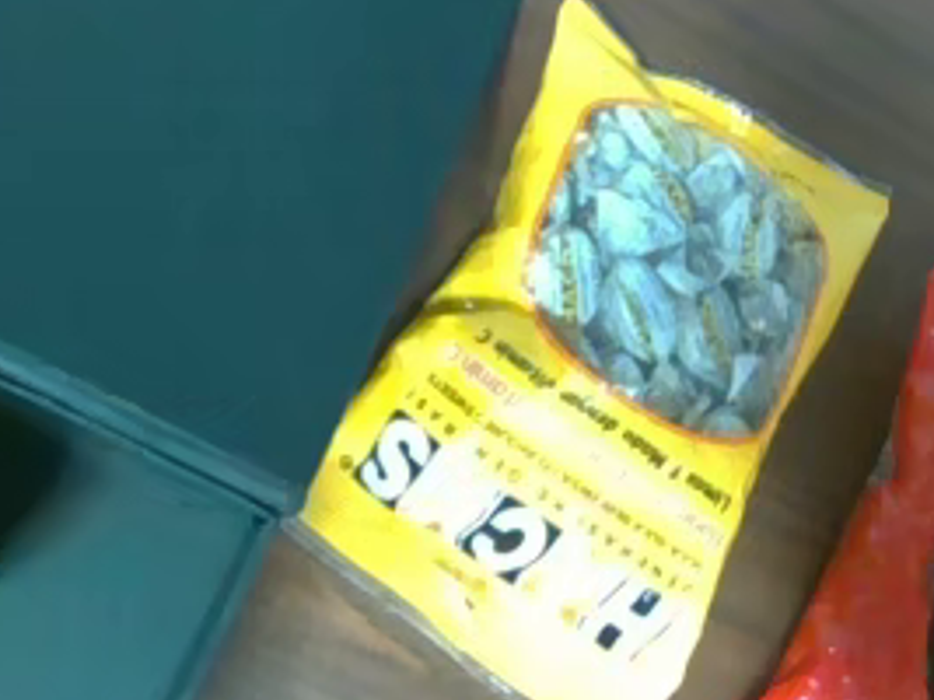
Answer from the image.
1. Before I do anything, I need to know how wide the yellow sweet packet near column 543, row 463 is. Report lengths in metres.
About 0.091 metres
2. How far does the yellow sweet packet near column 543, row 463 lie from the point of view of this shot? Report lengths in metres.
About 0.275 metres
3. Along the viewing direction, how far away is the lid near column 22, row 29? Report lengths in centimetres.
About 26.4 centimetres
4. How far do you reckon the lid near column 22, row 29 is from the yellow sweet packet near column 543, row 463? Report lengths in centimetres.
About 16.1 centimetres
